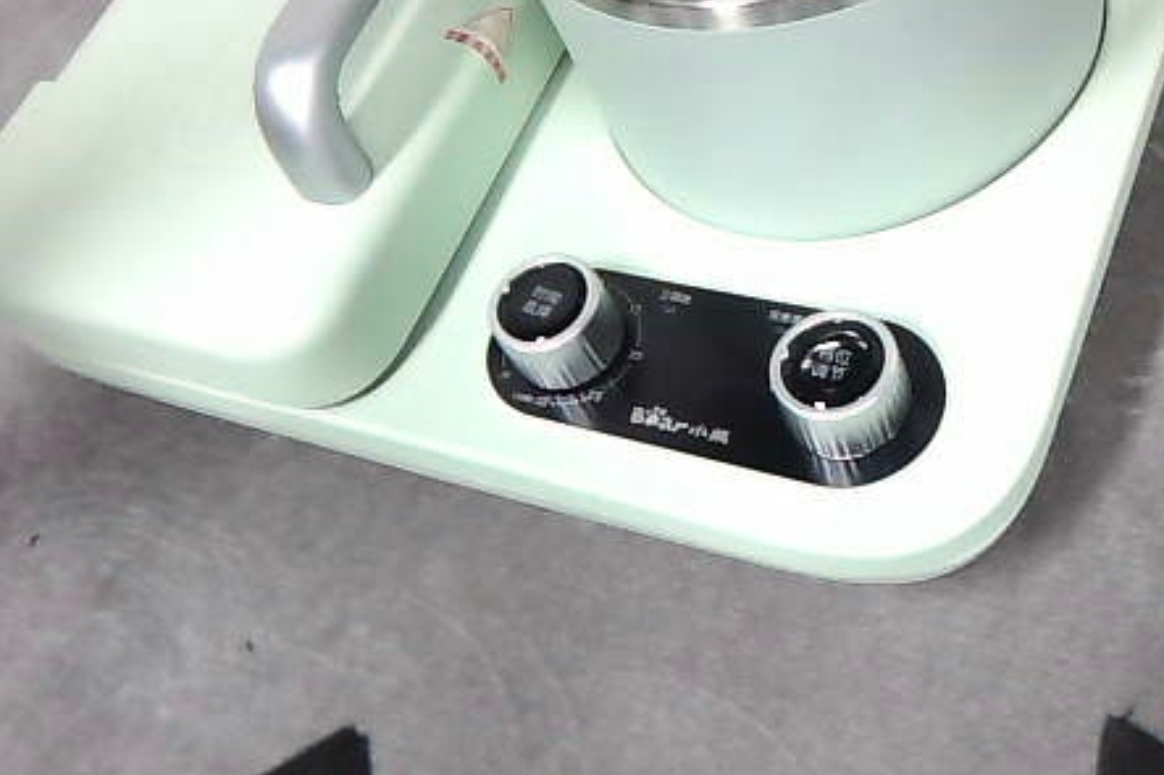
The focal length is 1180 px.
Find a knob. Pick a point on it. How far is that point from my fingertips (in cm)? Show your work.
Where the fingertips would meet: pixel (742, 764), depth ≈ 12.3 cm
Knob: pixel (558, 319), depth ≈ 32.5 cm
Forward = object depth - fingertip depth = 32.5 - 12.3 = 20.2 cm
Right of the fingertips ≈ -4.9 cm
Down from the fingertips ≈ -7.4 cm
Distance = √(forward² + right² + down²) = √(20.2² + (-4.9)² + (-7.4)²) = 22.1 cm
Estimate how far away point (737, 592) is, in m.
0.36
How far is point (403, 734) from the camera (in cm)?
36.3
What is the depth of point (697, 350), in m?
0.33
